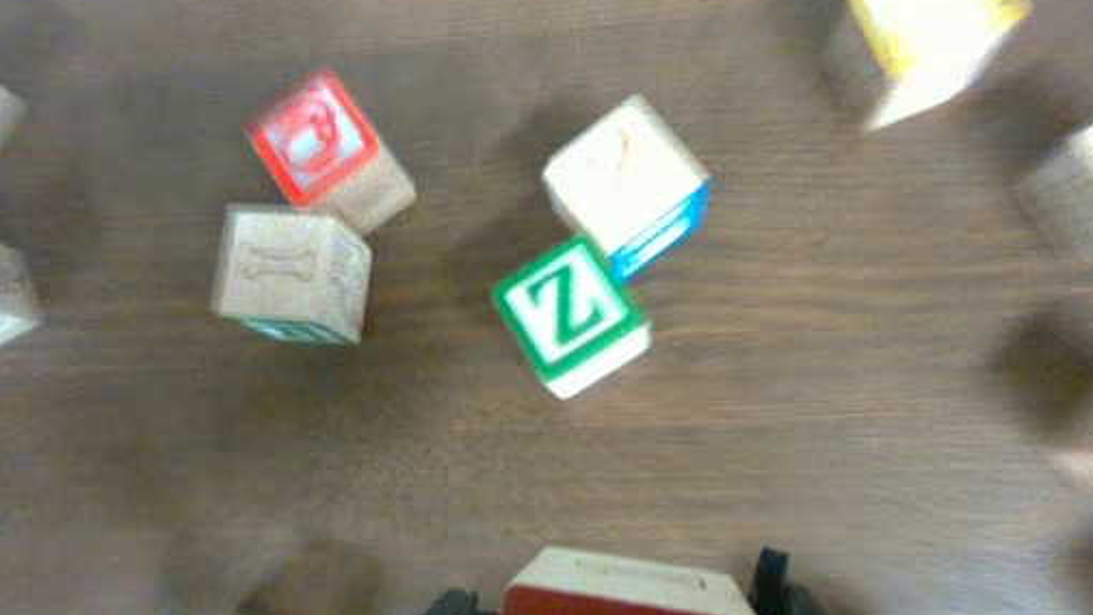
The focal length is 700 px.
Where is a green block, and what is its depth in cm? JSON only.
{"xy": [574, 319], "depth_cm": 18.3}
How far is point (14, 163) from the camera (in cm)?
24.7
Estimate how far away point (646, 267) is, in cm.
21.6
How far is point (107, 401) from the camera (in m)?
0.23
